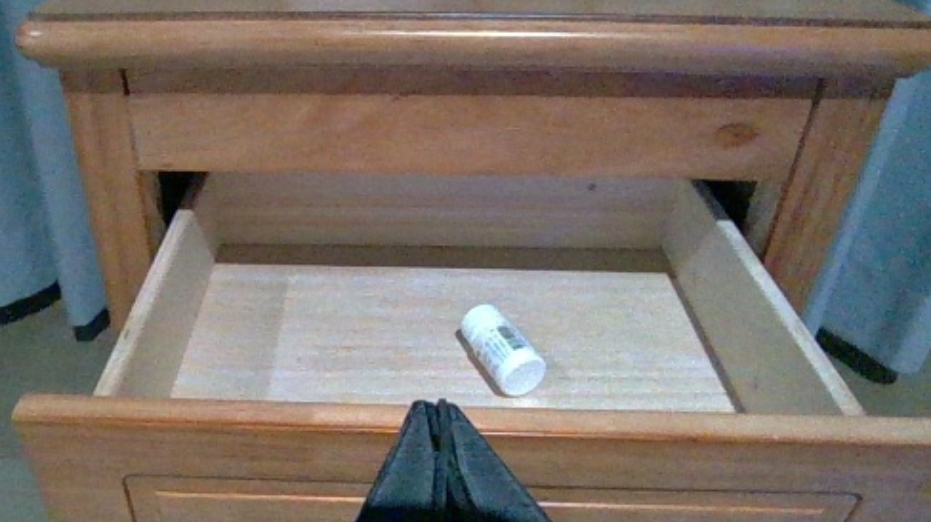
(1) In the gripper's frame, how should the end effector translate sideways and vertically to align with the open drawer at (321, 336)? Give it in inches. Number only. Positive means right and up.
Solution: (-1.3, -8.2)
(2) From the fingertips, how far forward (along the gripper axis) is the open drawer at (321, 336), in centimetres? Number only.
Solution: 32.3
